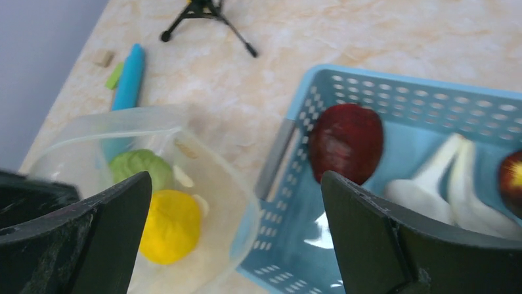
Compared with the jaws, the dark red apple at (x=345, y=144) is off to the right.
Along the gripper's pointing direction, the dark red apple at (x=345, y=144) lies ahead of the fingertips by 8 centimetres.
